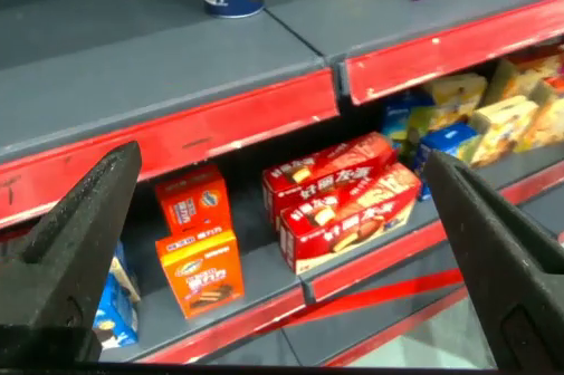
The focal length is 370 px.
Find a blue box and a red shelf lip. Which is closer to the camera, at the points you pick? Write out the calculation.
Blue box: at (456, 140), depth ≈ 64.0 cm
Red shelf lip: at (405, 64), depth ≈ 33.8 cm
Comparison: 33.8 < 64.0
Closer to the camera: red shelf lip
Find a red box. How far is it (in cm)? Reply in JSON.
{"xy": [349, 214], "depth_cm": 57.1}
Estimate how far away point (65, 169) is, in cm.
26.1
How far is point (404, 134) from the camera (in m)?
0.77
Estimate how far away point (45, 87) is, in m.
0.31
